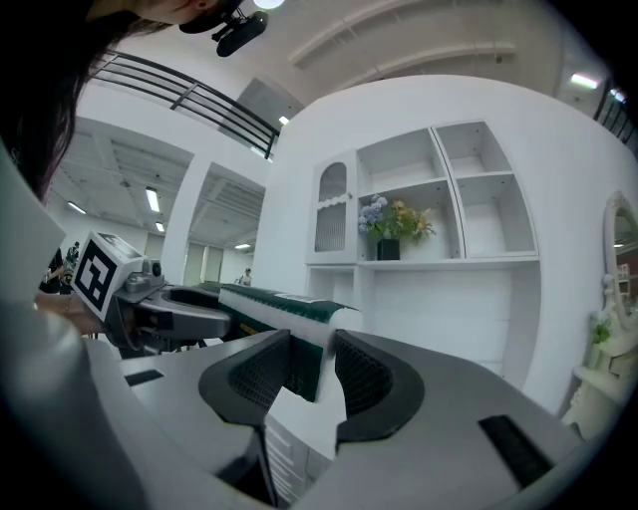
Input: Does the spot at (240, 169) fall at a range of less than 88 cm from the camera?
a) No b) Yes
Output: a)
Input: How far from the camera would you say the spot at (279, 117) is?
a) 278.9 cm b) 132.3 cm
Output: a)
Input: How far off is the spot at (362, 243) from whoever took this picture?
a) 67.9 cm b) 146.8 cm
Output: a)
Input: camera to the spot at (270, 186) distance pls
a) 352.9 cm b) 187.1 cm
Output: b)
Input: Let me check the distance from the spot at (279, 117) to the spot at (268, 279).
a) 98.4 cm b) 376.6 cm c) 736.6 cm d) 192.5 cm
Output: b)
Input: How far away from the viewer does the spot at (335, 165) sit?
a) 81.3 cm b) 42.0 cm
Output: a)
